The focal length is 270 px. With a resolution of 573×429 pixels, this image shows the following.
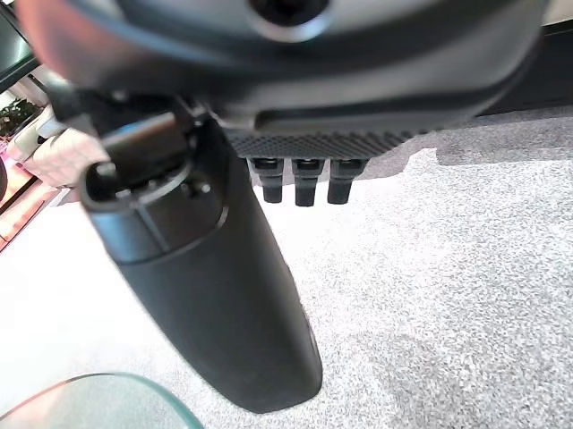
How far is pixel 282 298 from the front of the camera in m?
0.096

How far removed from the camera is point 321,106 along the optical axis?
5.7 centimetres

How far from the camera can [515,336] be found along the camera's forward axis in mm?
388

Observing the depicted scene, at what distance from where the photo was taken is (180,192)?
68 mm

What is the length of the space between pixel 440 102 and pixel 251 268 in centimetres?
6.5

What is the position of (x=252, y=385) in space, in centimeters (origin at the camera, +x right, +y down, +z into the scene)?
(-1.2, 5.9, 9.9)

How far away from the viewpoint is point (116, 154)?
6.4cm

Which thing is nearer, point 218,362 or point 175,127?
point 175,127

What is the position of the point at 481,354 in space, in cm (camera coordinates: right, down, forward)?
(29.2, 19.4, 39.6)

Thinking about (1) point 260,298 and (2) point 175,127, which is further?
(1) point 260,298

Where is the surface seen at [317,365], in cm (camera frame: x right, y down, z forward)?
(1.4, 6.2, 11.6)

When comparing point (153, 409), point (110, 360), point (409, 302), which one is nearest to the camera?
point (153, 409)

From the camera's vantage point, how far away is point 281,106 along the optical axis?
0.058m

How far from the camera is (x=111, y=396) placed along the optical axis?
202 millimetres

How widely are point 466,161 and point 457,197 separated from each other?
10.1cm

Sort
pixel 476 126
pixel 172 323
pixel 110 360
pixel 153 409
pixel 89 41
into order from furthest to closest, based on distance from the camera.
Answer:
pixel 110 360 → pixel 476 126 → pixel 153 409 → pixel 172 323 → pixel 89 41

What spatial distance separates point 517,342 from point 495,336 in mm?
25

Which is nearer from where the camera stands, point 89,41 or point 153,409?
point 89,41

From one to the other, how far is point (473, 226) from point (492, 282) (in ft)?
0.365

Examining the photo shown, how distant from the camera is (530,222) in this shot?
457 millimetres

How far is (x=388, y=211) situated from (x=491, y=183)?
0.198m

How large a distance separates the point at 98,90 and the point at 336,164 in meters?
0.085

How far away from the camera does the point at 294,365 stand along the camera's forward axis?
10.4 centimetres
